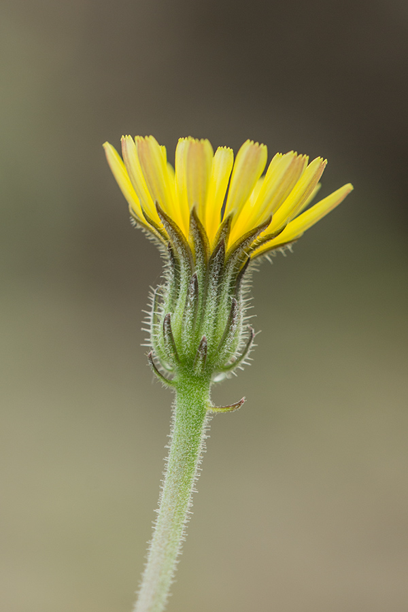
i need the depth for the surface at (213,337)
A: 1.0 inches B: 5.3 inches C: 1.7 inches D: 3.0 inches
Answer: D: 3.0 inches
Depth estimate for the yellow petal at (193,175), please.
A: 2.8 inches B: 1.8 inches
Answer: A: 2.8 inches
Can you tell how far the flower head at (212,236) is from the camera?
A: 3.1 inches B: 2.1 inches
Answer: A: 3.1 inches
How much distance separates the camera from the green sepal at (190,315)?
A: 0.8 inches B: 3.0 inches C: 0.4 inches D: 1.5 inches
Answer: B: 3.0 inches
Please tell me the depth of the surface at (195,375) as seen from the camera.
A: 2.9 inches B: 5.8 inches
Answer: A: 2.9 inches
More than 2 inches between the camera and the surface at (219,324)?
A: Yes B: No
Answer: A: Yes
How far off is the flower head at (212,236) from the green sepal at (190,315) (inches)?
Answer: 0.3 inches
